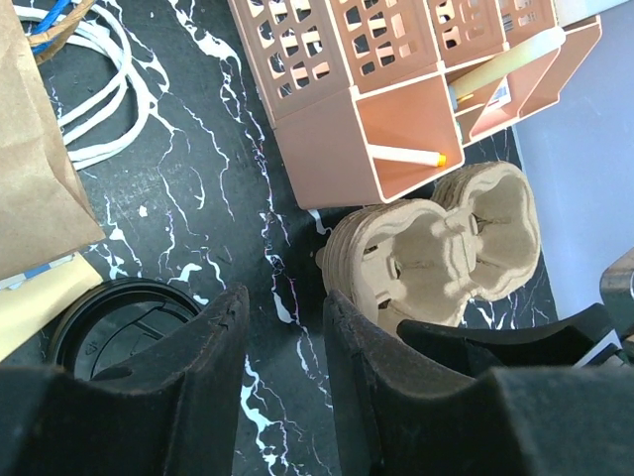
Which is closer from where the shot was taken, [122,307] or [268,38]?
[122,307]

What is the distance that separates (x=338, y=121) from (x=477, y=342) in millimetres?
144

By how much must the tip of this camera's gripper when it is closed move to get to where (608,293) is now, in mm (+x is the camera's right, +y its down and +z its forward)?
(95, -3, -22)

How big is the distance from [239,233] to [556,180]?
1.372 ft

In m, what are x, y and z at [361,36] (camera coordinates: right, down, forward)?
(0.033, -0.155, 0.332)

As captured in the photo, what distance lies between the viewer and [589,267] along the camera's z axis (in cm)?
54.1

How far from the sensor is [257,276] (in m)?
0.304

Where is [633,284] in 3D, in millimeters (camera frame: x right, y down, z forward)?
(86, 13, 121)

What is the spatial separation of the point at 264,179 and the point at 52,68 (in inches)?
5.72

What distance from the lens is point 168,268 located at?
0.267m

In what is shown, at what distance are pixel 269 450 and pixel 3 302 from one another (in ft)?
0.666

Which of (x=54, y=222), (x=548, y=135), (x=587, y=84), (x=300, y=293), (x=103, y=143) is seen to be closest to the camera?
(x=54, y=222)

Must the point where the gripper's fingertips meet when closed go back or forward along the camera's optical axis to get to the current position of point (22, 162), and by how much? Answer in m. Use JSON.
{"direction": "forward", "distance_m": 0.023}

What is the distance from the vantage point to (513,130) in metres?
0.496

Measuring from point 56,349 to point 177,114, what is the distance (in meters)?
0.156

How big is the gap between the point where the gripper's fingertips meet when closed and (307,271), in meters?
0.181

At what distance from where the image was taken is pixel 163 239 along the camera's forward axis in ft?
0.870

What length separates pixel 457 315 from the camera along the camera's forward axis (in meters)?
0.326

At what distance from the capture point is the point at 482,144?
0.459 metres

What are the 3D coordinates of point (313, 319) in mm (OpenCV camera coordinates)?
(-3, 63, 332)

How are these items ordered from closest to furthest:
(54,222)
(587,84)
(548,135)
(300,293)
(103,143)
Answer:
(54,222) < (103,143) < (300,293) < (587,84) < (548,135)

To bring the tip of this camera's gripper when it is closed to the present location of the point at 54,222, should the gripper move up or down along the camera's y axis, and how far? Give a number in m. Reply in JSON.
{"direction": "up", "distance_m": 0.026}

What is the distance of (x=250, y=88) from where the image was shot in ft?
0.987

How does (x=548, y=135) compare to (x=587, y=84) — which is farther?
(x=548, y=135)

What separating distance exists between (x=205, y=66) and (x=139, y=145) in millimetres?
71

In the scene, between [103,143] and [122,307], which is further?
[103,143]

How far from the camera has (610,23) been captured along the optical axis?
0.426m
